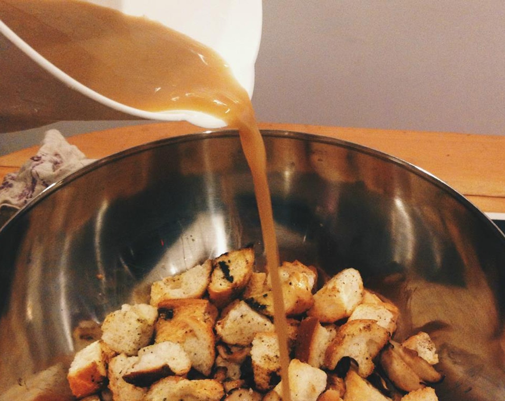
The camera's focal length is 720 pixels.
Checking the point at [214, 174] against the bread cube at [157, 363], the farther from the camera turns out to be the point at [214, 174].
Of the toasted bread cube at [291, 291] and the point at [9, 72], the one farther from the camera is the toasted bread cube at [291, 291].
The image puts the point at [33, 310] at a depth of 0.387 m.
